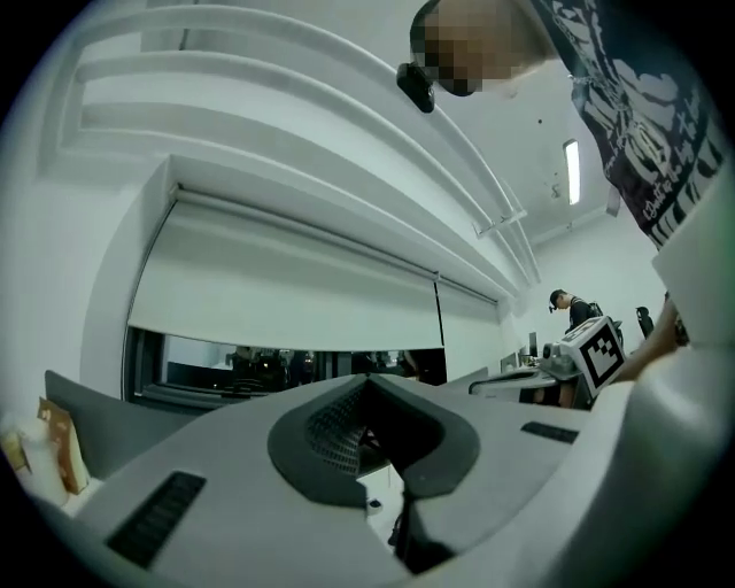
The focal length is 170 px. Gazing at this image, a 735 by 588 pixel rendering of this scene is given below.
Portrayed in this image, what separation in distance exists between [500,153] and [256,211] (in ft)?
9.047

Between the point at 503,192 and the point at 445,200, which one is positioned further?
the point at 445,200

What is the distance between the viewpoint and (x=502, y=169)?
1725 millimetres

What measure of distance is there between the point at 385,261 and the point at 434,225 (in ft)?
1.493

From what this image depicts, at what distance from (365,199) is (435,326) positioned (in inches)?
40.01

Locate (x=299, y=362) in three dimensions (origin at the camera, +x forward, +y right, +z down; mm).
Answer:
(729, -306, 320)

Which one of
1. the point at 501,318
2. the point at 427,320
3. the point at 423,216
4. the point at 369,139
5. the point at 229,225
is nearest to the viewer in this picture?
the point at 229,225

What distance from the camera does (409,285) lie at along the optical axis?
3.974 ft

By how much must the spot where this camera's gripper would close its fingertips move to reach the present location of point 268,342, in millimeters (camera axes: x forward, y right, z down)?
(496, -388, 143)

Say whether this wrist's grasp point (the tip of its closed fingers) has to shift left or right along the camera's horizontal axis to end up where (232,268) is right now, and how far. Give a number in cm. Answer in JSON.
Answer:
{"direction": "left", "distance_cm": 55.0}

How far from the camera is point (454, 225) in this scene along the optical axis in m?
1.221

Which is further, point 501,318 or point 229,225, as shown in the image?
point 501,318

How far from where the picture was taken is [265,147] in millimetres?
575

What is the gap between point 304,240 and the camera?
0.830 meters

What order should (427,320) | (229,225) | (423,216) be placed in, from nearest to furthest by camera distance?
1. (229,225)
2. (423,216)
3. (427,320)

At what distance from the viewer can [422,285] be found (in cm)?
130.5

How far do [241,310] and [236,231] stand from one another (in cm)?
35.8

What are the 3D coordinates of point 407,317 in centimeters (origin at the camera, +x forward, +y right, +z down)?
(110.0, 26.4, 16.4)

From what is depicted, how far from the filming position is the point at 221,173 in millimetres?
494

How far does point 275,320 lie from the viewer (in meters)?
0.647

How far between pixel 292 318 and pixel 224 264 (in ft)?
1.181

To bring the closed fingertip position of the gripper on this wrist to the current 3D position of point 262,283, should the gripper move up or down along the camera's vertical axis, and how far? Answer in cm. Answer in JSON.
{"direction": "up", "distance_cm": 9.2}

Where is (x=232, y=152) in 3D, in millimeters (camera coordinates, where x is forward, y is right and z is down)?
(500, -566, -594)

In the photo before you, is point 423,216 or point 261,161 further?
point 423,216

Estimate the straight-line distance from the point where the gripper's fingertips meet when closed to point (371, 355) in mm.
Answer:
826

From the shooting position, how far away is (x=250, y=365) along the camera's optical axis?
0.615 m

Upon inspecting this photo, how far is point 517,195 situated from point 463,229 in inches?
81.64
